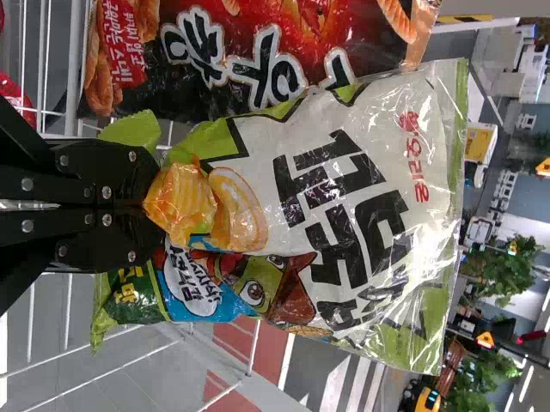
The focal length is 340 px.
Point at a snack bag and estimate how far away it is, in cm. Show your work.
Position in the image: (195, 60)
Edge pixels: (87, 60), (419, 60)
Size in pixels = 419 − 87 = 332 px
Actual size ≈ 20.0 cm
Distance = focal length × actual size / size in pixels = 340 × 20.0 / 332 = 20.5 cm
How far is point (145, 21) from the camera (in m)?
0.197
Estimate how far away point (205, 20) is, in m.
0.184
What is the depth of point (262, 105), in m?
0.199
